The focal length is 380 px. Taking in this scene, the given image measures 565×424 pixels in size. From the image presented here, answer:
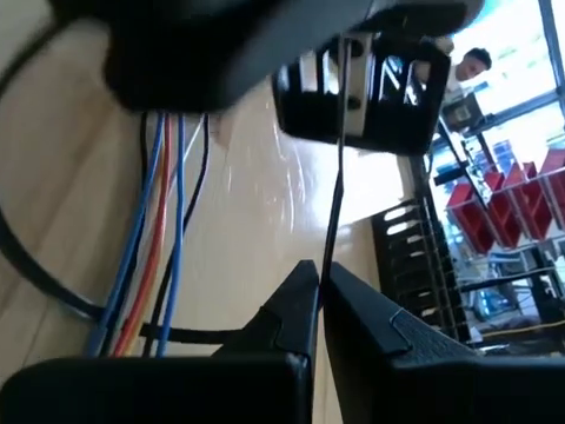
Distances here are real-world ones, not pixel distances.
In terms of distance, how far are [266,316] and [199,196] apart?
104 millimetres

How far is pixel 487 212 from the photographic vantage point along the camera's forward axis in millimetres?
3219

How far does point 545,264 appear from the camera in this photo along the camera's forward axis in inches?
107.88

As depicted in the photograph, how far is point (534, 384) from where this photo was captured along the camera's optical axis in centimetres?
3.3

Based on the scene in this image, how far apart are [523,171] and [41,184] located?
3.88 metres

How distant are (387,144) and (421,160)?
1.338 feet

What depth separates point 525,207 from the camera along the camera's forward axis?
3295 millimetres

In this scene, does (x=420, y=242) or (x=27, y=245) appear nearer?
(x=27, y=245)

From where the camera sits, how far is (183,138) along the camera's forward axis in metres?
0.17

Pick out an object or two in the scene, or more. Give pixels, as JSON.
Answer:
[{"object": "thin dark strand", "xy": [337, 185]}, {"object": "cables", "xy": [159, 224]}]

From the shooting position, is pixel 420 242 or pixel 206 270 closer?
pixel 206 270

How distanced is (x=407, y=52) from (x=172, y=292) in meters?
0.11

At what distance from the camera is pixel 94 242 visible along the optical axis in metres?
0.12

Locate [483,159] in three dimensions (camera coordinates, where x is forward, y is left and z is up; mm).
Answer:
(3399, -1805, 471)

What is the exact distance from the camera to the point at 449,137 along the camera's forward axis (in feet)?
8.05

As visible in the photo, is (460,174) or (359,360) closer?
(359,360)

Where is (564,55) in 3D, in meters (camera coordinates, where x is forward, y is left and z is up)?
(3.031, -2.277, 1.259)

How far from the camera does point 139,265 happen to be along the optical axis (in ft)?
0.42
